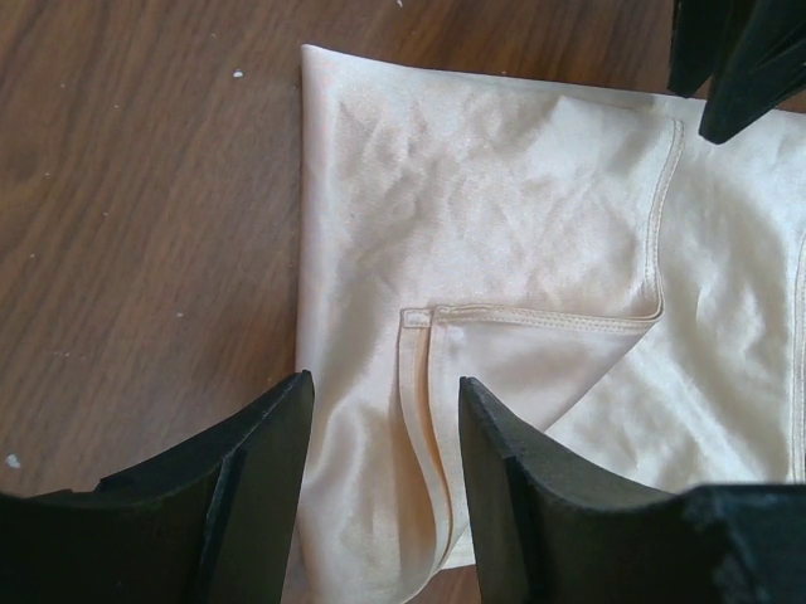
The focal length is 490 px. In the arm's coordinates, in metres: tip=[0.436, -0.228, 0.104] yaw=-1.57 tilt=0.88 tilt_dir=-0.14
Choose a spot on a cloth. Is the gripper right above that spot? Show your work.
Cloth: at (544, 239)
Going straight down, the gripper lands at: (359, 361)
Offset right in the picture: about 0.094 m
Offset up in the picture: about 0.062 m
Picture right, in the arm's axes = (cos(yaw), sin(yaw)) = (cos(-1.57), sin(-1.57)) = (0.001, -1.000)
Picture up, in the arm's axes = (-sin(yaw), cos(yaw)) = (1.000, 0.001)
Move = offset right * picture right + offset up * picture up = 0.094 * (0.001, -1.000) + 0.062 * (1.000, 0.001) = (0.062, -0.094) m
Target = tip + move = (0.436, -0.228) + (0.062, -0.094) = (0.498, -0.322) m
Distance to move = sqrt(0.062^2 + (-0.094)^2) = 0.113 m
Lined up (within 0.02 m)? 0.113 >= 0.02, so no
